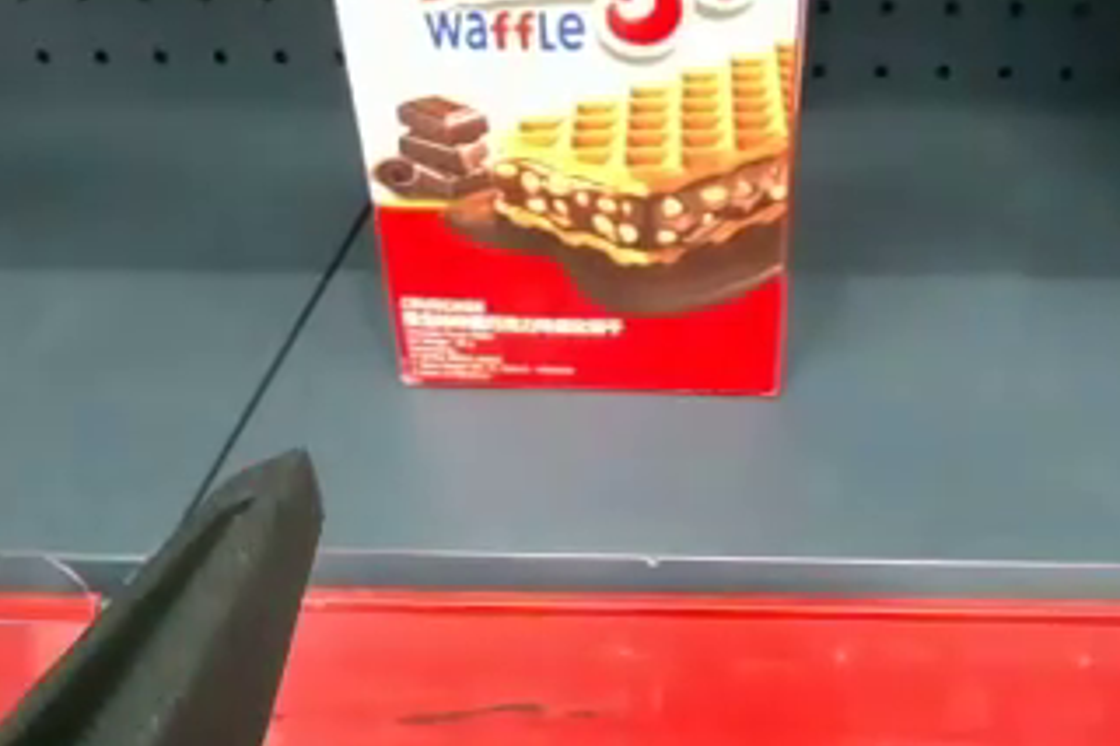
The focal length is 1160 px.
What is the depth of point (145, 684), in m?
0.089
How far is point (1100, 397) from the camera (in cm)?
29.8
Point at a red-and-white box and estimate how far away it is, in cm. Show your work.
Pixel: (568, 26)
Edge pixels: (365, 145), (792, 145)
Span in the image = 792 - 365 = 427 px
Actual span ≈ 9.1 cm
Depth = focal length * actual span / span in the image = 1160 * 9.1 / 427 = 24.7 cm
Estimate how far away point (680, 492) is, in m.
0.258
